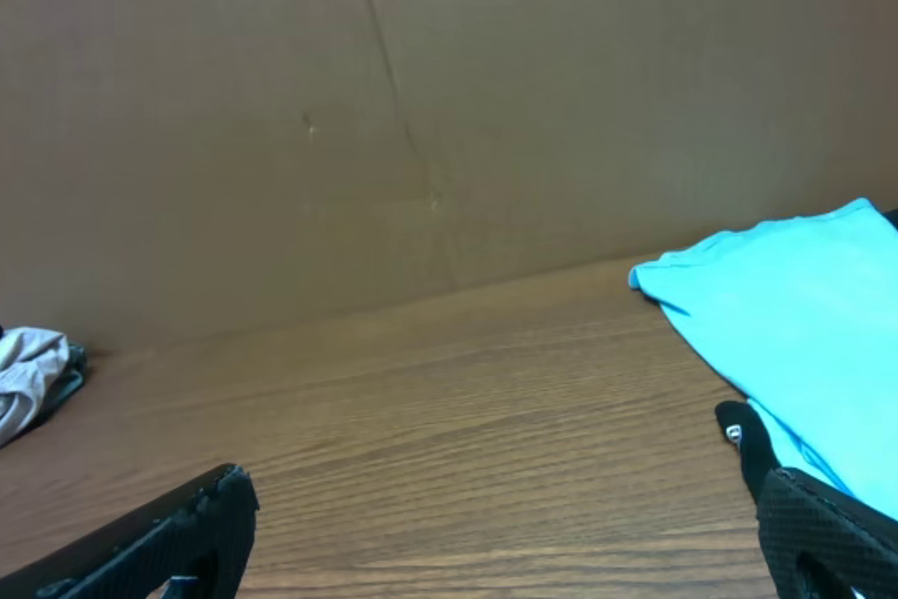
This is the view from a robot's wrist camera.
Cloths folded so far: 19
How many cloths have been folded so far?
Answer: So far, 19 cloths have been folded.
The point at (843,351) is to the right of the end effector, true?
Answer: yes
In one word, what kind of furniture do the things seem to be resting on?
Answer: Table
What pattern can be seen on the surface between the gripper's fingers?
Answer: It has a brown wood-grain pattern with thin dark lines.
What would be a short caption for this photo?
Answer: Gripper reaching toward cloths
